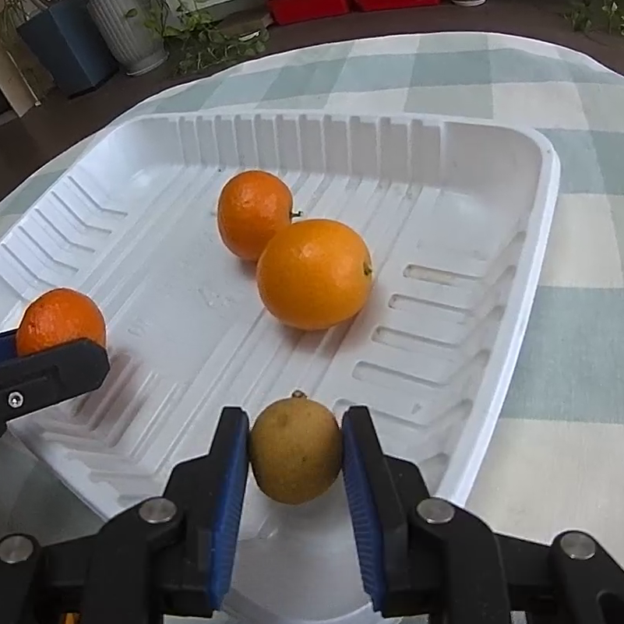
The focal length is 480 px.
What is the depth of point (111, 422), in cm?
17.7
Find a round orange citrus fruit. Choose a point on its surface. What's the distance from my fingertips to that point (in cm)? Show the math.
Where the fingertips would meet: at (296, 433), depth ≈ 12.9 cm
Round orange citrus fruit: at (253, 205), depth ≈ 18.7 cm
Ahead = object depth - fingertip depth = 18.7 - 12.9 = 5.8 cm
Right of the fingertips ≈ -1.7 cm
Down from the fingertips ≈ -7.5 cm
Distance = sqrt(ahead^2 + right^2 + down^2) = sqrt(5.8^2 + (-1.7)^2 + (-7.5)^2) = 9.6 cm
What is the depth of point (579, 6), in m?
1.259
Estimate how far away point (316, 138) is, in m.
0.228
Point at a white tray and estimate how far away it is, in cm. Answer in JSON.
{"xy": [448, 201], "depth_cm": 19.8}
